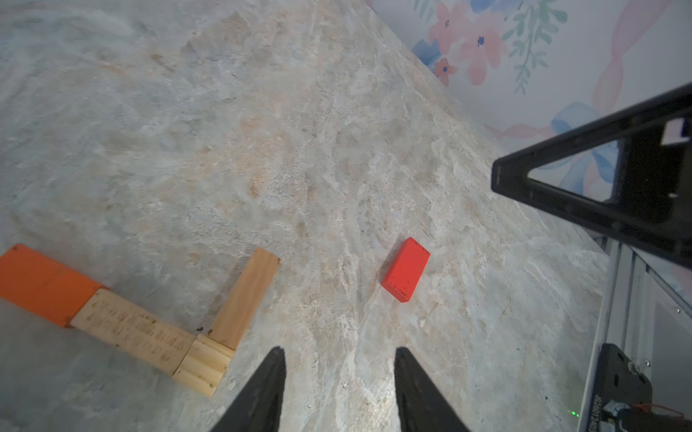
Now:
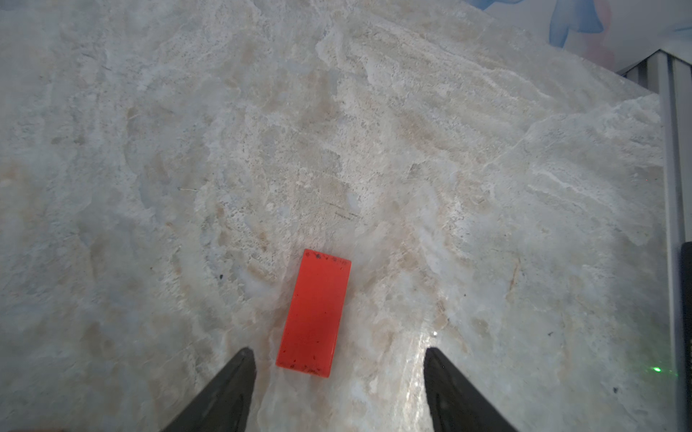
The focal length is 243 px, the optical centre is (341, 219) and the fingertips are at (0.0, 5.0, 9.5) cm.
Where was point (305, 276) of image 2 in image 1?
[407, 248]
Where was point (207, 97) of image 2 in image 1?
[374, 142]
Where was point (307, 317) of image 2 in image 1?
[405, 268]
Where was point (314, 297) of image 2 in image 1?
[410, 260]
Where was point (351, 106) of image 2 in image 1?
[442, 181]
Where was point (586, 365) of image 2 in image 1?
[533, 376]
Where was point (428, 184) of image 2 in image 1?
[471, 239]
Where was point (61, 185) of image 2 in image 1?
[302, 152]
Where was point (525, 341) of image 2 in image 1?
[503, 345]
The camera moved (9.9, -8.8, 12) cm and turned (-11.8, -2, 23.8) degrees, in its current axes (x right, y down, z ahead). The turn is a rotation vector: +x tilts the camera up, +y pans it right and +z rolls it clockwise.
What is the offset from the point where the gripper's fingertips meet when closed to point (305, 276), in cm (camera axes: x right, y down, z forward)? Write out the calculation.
Match in image 1: (407, 248)
Lens distortion: small
Corrected for the turn = (407, 248) rotated by (11.8, 2, -23.8) degrees = (412, 168)
Disparity in y = 168 - 276 = -108 px
Pixels from centre = 168 - 219 = -51 px
Depth = (focal length × move down - pixels from centre × move ahead) / disparity = (243 × (-8.8) - (-51) × 12) / (-108) = (-2138.4 - (-612)) / (-108) = -1526.4 / (-108) = 14.1 cm
Right of the camera ≈ -2.1 cm
Down from the camera ≈ 3.1 cm
From the fingertips = (right, down, depth) - fingertips = (-2.1, 3.1, 14.1) - (0.0, 5.0, 9.5) = (-2.1, -1.9, 4.6) cm
Would the fingertips close on that exact spot? no
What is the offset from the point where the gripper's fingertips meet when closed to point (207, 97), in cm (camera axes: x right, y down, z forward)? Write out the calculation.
Match in image 1: (374, 142)
Lens distortion: small
Corrected for the turn = (374, 142) rotated by (11.8, 2, -23.8) degrees = (338, 74)
Disparity in x = 338 - 207 = 131 px
Pixels from centre = 338 - 341 = -3 px
Depth = (focal length × move right - pixels from centre × move ahead) / disparity = (243 × 9.9 - (-3) × 12) / 131 = (2405.7 - (-36)) / 131 = 2441.7 / 131 = 18.6 cm
Right of the camera ≈ -10.2 cm
Down from the camera ≈ -8.9 cm
From the fingertips = (right, down, depth) - fingertips = (-10.2, -8.9, 18.6) - (0.0, 5.0, 9.5) = (-10.2, -13.9, 9.1) cm
Would the fingertips close on that exact spot? no
